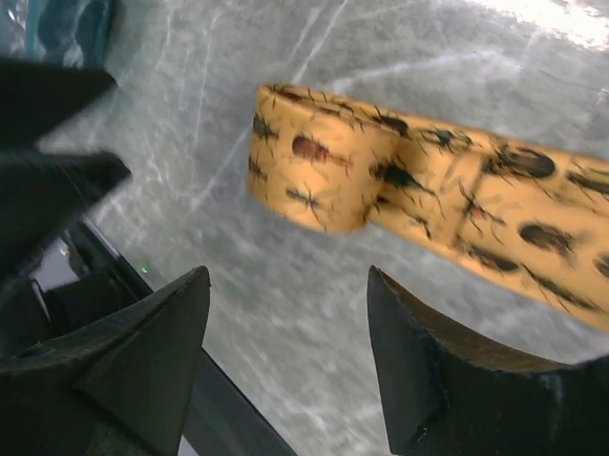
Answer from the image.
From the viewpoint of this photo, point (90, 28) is 34 cm away.
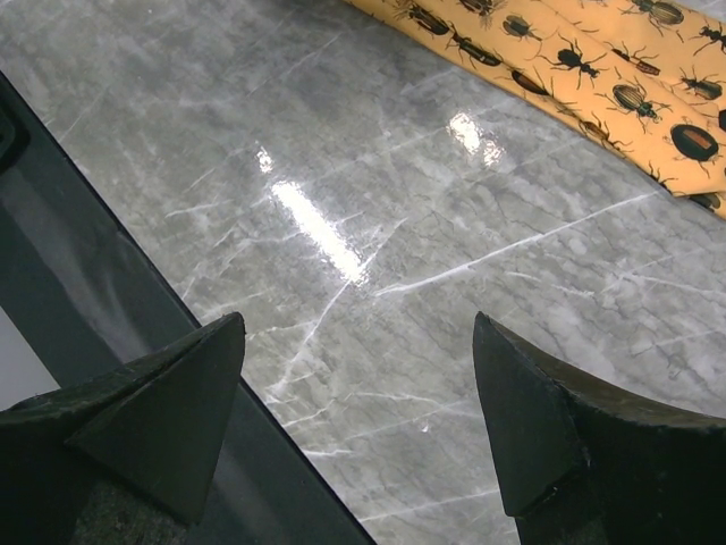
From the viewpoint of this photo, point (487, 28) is 24 cm away.
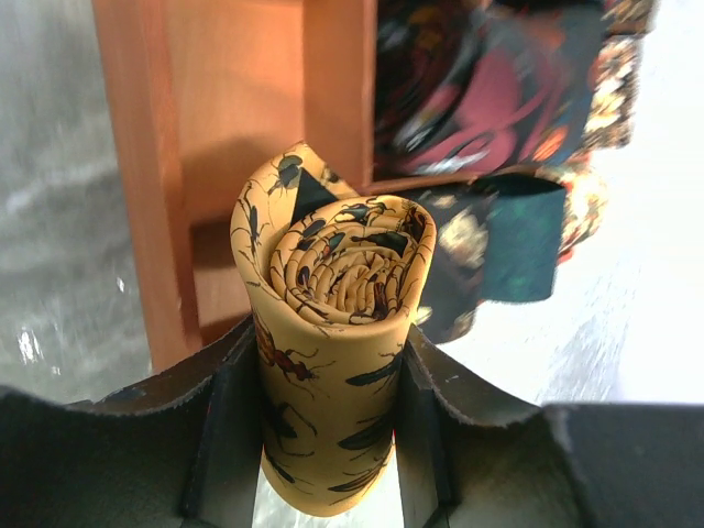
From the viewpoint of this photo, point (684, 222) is 70 cm away.
